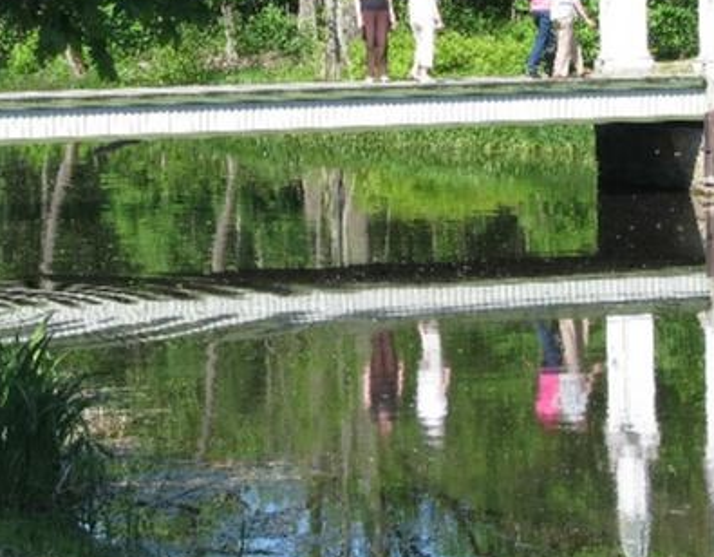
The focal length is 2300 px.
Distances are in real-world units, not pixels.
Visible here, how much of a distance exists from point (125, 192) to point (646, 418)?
64.8 ft

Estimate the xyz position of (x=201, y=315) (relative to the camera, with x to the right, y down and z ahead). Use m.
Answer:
(-1.44, 0.35, 21.41)

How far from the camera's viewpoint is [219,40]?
153ft

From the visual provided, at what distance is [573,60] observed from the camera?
107 feet

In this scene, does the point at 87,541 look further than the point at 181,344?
No

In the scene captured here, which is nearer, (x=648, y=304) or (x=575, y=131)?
(x=648, y=304)

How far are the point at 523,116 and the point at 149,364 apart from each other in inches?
425

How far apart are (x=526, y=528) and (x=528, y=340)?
7.31 meters

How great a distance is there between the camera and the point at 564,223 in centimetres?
2861

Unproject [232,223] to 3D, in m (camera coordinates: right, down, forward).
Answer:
(-1.62, -0.72, 29.91)

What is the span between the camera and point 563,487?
45.9 ft

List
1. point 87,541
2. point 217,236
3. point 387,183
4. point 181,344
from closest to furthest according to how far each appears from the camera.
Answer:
point 87,541
point 181,344
point 217,236
point 387,183

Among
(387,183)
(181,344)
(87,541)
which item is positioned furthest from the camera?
(387,183)

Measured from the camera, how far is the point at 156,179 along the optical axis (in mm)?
37172

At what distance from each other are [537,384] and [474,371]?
2.61 feet

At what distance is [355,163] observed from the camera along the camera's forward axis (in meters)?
37.6

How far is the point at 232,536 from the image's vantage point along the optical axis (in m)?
12.5

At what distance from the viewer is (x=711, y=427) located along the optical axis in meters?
15.8

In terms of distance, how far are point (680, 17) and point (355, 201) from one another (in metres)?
10.2

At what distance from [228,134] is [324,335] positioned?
7384 millimetres

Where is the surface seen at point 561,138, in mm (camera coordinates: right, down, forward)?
(3179, -2183, 35994)

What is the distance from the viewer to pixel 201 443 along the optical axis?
15.2 meters

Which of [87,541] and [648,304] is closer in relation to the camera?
[87,541]
